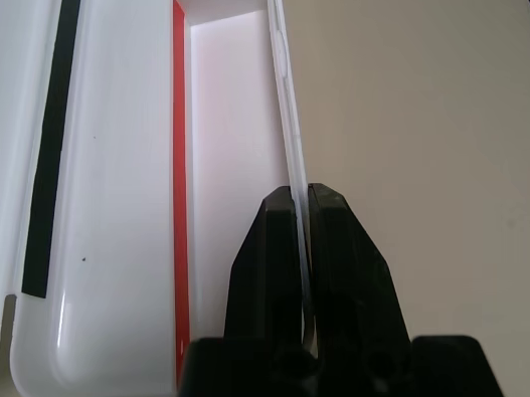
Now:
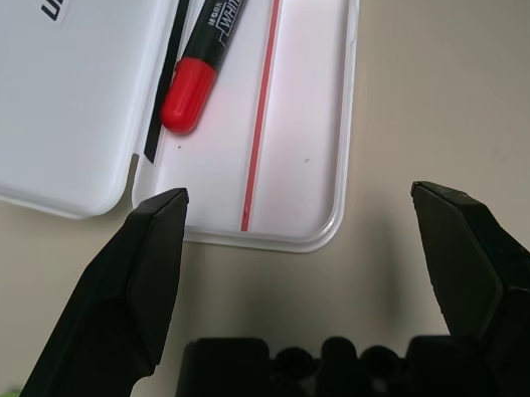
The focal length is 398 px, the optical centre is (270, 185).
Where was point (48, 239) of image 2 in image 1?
out of view
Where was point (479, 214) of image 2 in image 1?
on the gripper
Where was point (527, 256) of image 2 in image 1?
on the gripper
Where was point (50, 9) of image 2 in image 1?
out of view
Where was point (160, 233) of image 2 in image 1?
on the gripper
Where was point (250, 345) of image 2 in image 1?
on the gripper
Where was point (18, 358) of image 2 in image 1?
out of view
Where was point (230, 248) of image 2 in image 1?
out of view
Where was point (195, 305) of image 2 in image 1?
out of view
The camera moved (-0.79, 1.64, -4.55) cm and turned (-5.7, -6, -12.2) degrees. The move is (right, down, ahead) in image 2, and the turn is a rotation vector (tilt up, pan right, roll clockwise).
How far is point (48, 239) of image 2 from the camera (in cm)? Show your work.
Same point in image 1: out of view, so can't triangulate
Estimated depth ≈ 17.8 cm
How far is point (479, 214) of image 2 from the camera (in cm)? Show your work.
Same point in image 1: it moves with the camera, so can't triangulate
Estimated depth ≈ 9.6 cm
